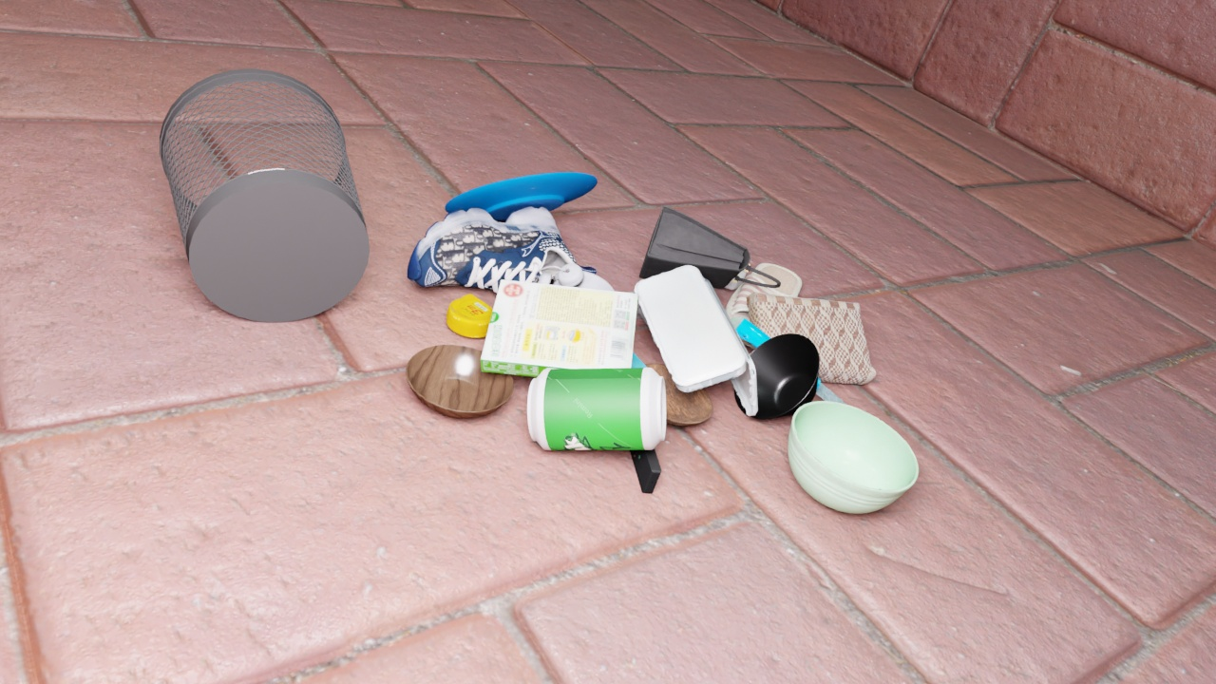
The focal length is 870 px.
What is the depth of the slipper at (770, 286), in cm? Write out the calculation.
Opposite edges: (793, 271), (743, 340)
Real span across the view ≈ 13.1 cm
Span in the image = sqrt((793 - 743)^2 + (340 - 271)^2) = 85 px
Distance from the camera = focal length * real span / span in the image = 870 * 13.1 / 85 = 134.1 cm
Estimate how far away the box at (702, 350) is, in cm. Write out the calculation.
Opposite edges: (676, 267), (750, 415)
Real span across the view ≈ 21.2 cm
Span in the image = sqrt((750 - 676)^2 + (415 - 267)^2) = 165 px
Distance from the camera = focal length * real span / span in the image = 870 * 21.2 / 165 = 111.8 cm
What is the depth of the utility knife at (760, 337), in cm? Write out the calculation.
Opposite edges: (736, 323), (843, 402)
Real span across the view ≈ 17.7 cm
Span in the image = sqrt((843 - 736)^2 + (402 - 323)^2) = 133 px
Distance from the camera = focal length * real span / span in the image = 870 * 17.7 / 133 = 115.8 cm
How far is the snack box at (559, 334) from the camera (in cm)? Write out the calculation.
Opposite edges: (488, 326), (634, 340)
Real span across the view ≈ 17.0 cm
Span in the image = sqrt((634 - 488)^2 + (340 - 326)^2) = 147 px
Distance from the camera = focal length * real span / span in the image = 870 * 17.0 / 147 = 100.6 cm
